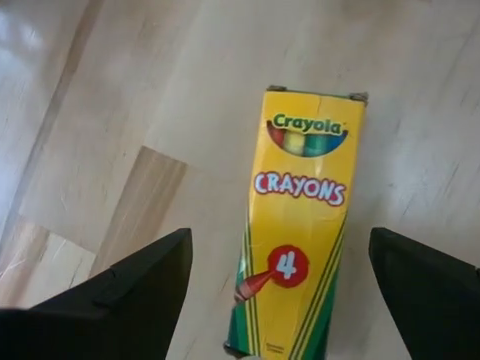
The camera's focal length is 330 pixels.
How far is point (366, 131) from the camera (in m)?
0.127
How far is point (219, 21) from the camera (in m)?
0.136
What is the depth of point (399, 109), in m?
0.125
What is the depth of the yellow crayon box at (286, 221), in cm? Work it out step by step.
True span ≈ 3.4 cm
Endpoints: (246, 215), (343, 231)
Apparent span = sqrt((343 - 246)^2 + (231 - 215)^2) = 98 px
Distance from the camera = focal length * true span / apparent span = 330 * 3.4 / 98 = 11.4 cm
